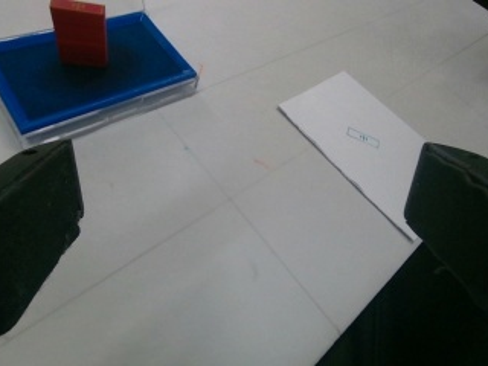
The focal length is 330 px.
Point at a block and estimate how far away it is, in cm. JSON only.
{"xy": [78, 17], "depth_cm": 21.0}
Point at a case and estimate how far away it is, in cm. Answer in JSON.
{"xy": [63, 99], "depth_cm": 21.9}
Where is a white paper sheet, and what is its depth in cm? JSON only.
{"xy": [359, 133], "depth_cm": 29.0}
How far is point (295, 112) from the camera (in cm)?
28.3
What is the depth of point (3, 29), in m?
0.260
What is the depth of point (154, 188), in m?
0.217
